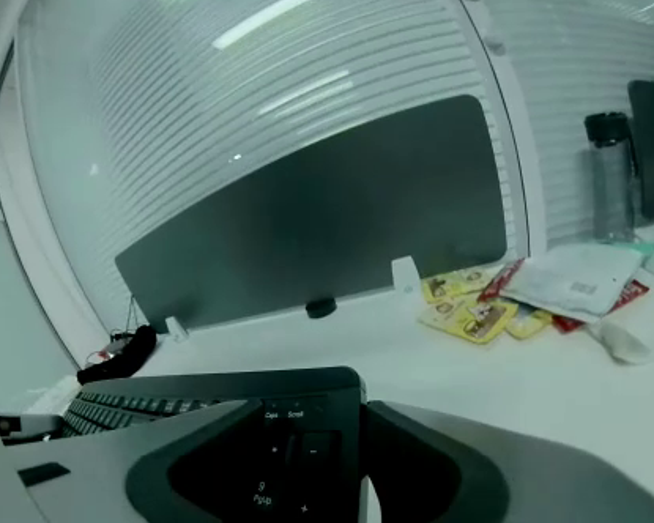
- Please tell me the depth of the spot at (531, 213) as seen from the camera.
[A] 7.0 inches
[B] 17.8 inches
[C] 11.2 inches
- C
- Is the gap between the camera and the spot at (246, 101) smaller than 7 inches?
[A] Yes
[B] No
- B
- How far away from the viewer does the spot at (115, 311) sit?
[A] 15.3 inches
[B] 22.8 inches
- B
- What's the range from the camera to the spot at (262, 344)?
[A] 6.5 inches
[B] 14.1 inches
[C] 30.2 inches
- B
- Depth difference? the spot at (364, 293) vs. the spot at (465, 200).
[A] 6.7 inches
[B] 3.2 inches
[C] 1.5 inches
[D] 13.9 inches
- B
- Work out how far the spot at (377, 117) is from the camera's viewpoint.
[A] 5.5 inches
[B] 8.1 inches
[C] 11.9 inches
- C
- Kindly provide the distance between the spot at (531, 213) and the spot at (364, 293).
[A] 5.7 inches
[B] 11.1 inches
- B
